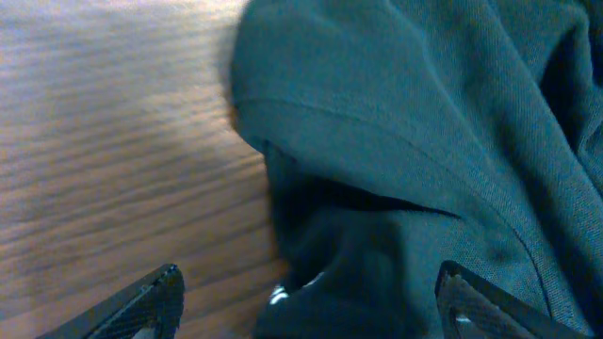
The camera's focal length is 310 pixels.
[request] What's the sideways correction so the jaws line up with the cloth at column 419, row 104?
[reply] 0.052 meters to the right
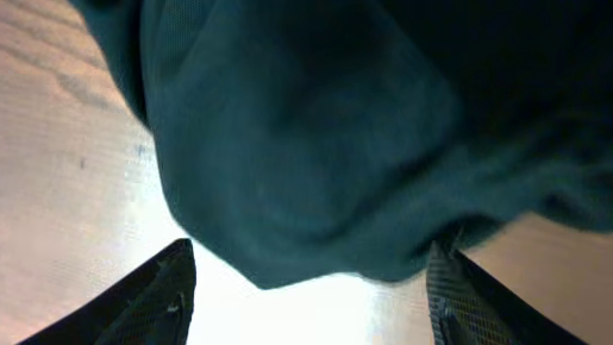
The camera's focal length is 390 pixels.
[request] What's the sideways correction so the jaws line up with the black fabric at column 406, row 77?
[reply] 0.031 meters to the right
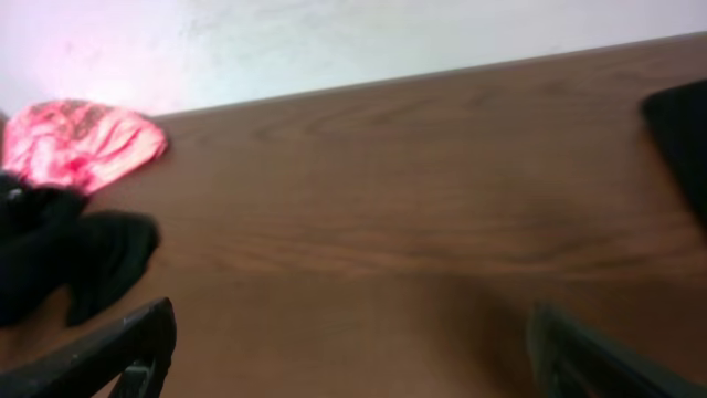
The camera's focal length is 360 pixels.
[request] What's the sideways correction so the jaws line up with the black fabric at column 674, row 110?
[reply] 0.296 meters to the right
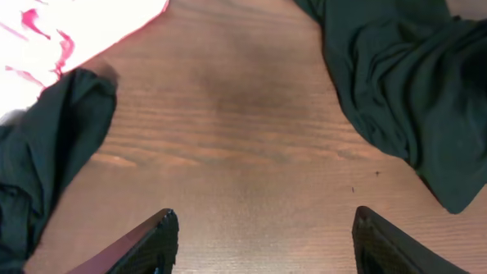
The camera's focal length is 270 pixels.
[request] What's the sideways correction so the jaws line up with the pink garment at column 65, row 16?
[reply] 0.256 meters to the left
